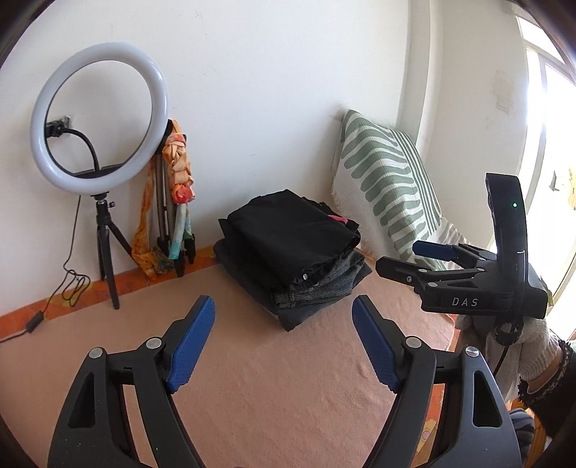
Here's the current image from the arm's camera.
Question: What's the depth of the spot at (248, 300) in this frame?
Answer: 44 cm

Question: Nearer to camera: the spot at (190, 387), or the spot at (235, 185)?
Answer: The spot at (190, 387)

Question: Depth estimate for the spot at (409, 353), please.
Answer: 7 cm

Question: Between the spot at (409, 353) and the spot at (134, 139), how far is it?
Answer: 48 cm

Question: Which has the lower depth value, the spot at (254, 54) or the spot at (134, 139)?
Answer: The spot at (134, 139)

Question: Estimate, in the real 3D scene, the distance from the spot at (190, 387) to the spot at (324, 353).
Answer: 23 cm

Question: In three-dimensional space, how far apart are the spot at (254, 54) and the spot at (235, 185)?
Answer: 34 cm

